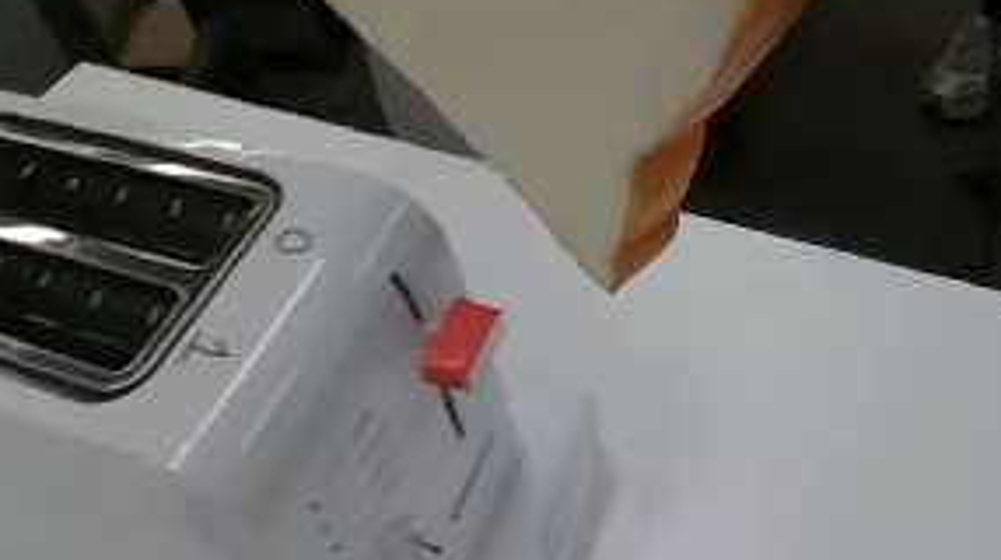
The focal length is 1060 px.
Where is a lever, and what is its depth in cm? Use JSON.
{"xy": [460, 344], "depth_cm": 38.5}
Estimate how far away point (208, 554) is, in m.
0.334
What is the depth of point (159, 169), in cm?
41.5
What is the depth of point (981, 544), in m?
0.511
